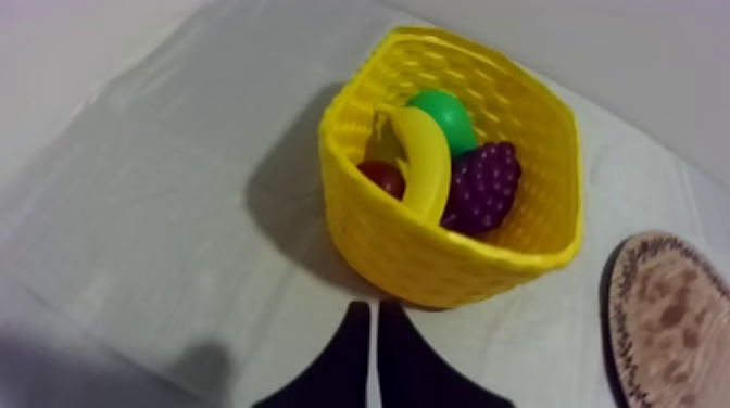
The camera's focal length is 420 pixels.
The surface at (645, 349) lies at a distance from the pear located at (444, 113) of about 0.280 metres.
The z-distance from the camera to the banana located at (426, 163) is 0.295 metres.
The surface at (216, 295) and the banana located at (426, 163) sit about 0.175 metres from each other.
